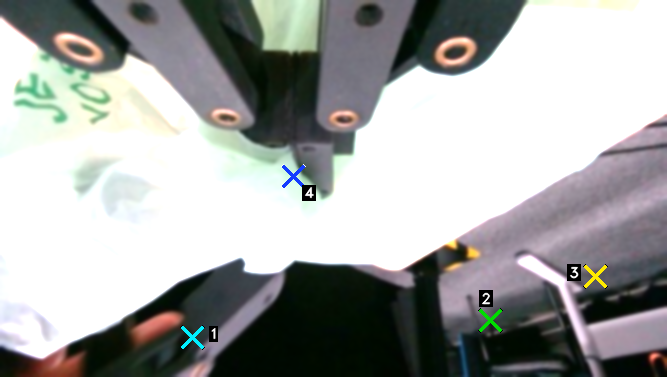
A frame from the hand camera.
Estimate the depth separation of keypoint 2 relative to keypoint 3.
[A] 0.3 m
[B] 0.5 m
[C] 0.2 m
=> [B]
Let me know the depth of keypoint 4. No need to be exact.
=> 0.1 m
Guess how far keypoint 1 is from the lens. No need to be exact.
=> 0.1 m
